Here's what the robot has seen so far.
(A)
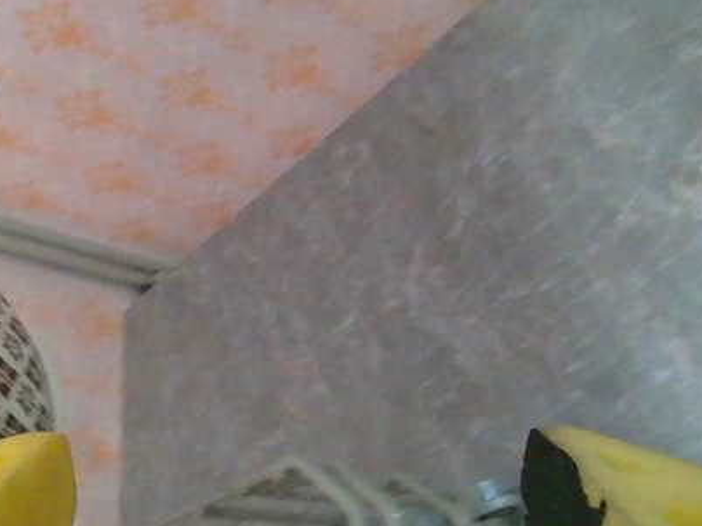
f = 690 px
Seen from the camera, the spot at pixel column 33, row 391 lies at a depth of 13.9cm.
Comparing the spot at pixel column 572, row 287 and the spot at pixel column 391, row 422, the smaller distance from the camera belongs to the spot at pixel column 572, row 287.
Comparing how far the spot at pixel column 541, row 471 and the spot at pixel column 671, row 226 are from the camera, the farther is the spot at pixel column 671, row 226.
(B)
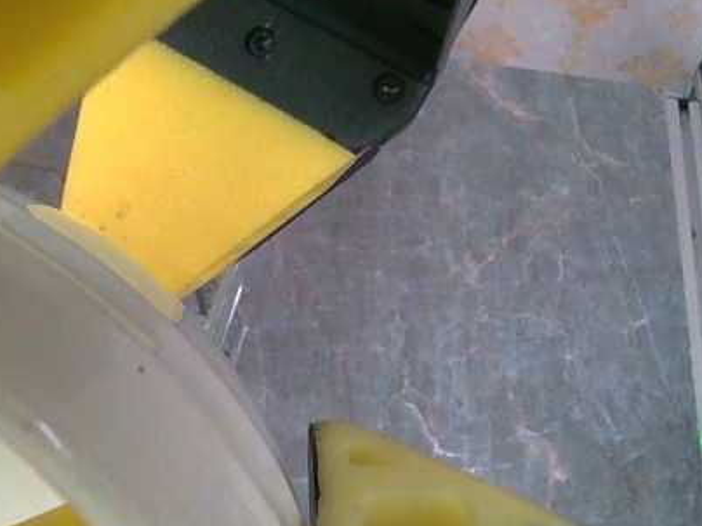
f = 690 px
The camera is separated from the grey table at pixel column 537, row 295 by 45.6cm.
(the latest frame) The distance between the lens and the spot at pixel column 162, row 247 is 12.4cm.
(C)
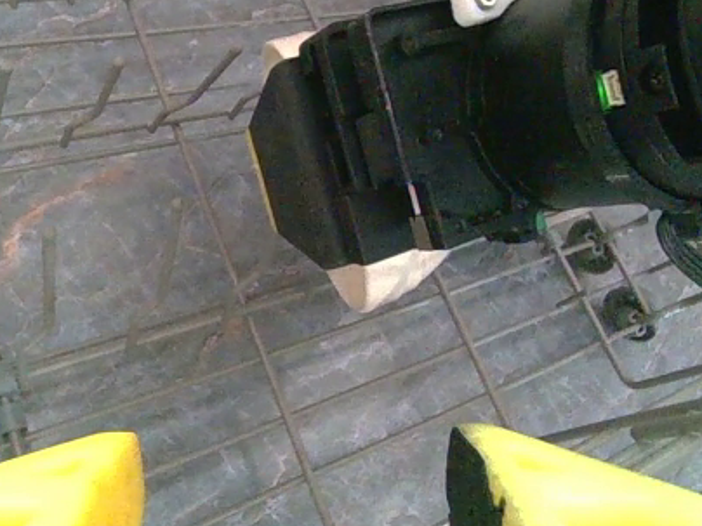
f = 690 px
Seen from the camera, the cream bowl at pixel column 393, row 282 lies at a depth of 21.4cm.
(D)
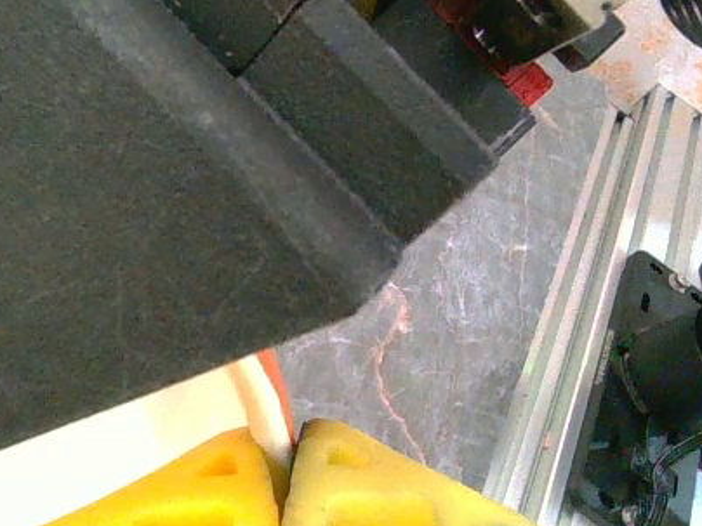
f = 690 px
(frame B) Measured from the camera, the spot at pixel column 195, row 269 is 12.5cm away.
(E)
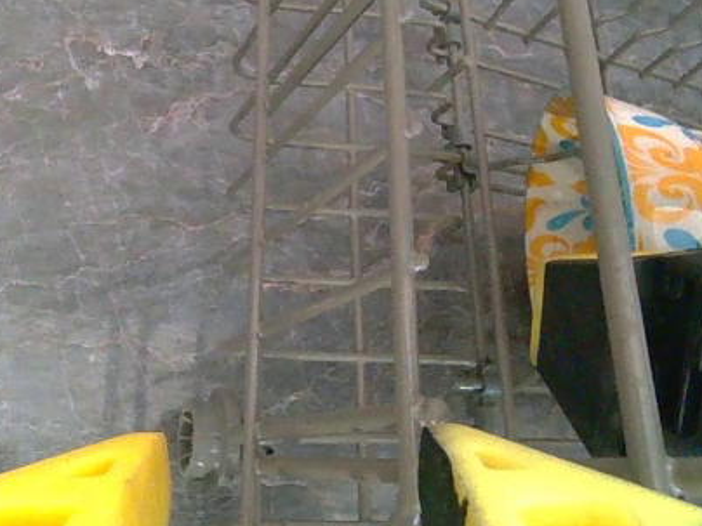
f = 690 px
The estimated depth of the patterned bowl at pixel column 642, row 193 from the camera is 22.0cm.
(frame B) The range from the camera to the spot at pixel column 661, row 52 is 60.7cm.
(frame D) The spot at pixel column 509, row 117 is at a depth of 8.4cm.
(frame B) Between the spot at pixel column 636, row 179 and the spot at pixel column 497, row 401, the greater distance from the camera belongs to the spot at pixel column 636, row 179.
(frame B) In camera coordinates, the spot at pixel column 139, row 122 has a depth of 12.5cm.
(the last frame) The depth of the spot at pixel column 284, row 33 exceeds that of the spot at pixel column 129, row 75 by 4.8cm.
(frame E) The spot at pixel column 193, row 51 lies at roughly 31.1cm from the camera.
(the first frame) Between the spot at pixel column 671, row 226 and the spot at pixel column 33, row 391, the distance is 30.9cm.
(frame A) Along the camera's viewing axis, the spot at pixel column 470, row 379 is 40.9cm out.
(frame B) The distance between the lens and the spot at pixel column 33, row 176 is 47.3cm.
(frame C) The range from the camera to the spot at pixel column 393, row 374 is 37.4cm.
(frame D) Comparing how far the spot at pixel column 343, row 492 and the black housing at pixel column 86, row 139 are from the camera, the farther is the spot at pixel column 343, row 492.
